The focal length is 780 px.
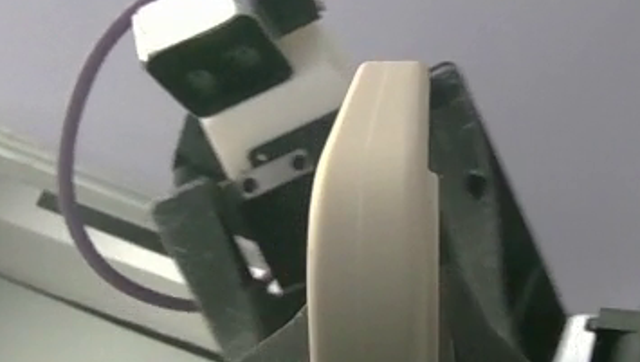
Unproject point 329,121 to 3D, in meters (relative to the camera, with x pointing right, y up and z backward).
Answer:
(0.004, 0.021, -0.282)

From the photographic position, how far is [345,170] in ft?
0.294

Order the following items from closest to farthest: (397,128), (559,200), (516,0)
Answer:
(397,128), (516,0), (559,200)

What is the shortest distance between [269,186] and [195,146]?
0.083 meters

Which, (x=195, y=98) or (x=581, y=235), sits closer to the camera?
(x=195, y=98)

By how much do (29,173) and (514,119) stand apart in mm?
539

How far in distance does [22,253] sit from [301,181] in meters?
3.572

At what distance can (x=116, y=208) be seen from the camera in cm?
91.9

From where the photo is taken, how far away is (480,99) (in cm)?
75.1

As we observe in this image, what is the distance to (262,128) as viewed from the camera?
292 millimetres

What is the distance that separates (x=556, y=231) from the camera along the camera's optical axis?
0.806 meters

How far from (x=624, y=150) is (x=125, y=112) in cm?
52.1

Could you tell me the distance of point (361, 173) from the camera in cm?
8.9

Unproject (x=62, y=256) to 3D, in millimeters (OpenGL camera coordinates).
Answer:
(-1092, -326, -3560)

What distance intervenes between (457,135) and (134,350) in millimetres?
3417

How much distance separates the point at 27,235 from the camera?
3.558 metres

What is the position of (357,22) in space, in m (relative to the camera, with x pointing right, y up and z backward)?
(0.038, 0.150, -0.743)

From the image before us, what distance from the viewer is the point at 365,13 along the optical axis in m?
0.736

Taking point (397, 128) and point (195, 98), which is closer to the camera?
point (397, 128)

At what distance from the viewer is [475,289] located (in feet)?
0.742

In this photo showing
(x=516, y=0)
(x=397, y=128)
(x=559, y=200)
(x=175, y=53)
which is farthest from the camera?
(x=559, y=200)

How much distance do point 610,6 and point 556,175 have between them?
0.608ft

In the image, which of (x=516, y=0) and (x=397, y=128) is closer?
(x=397, y=128)
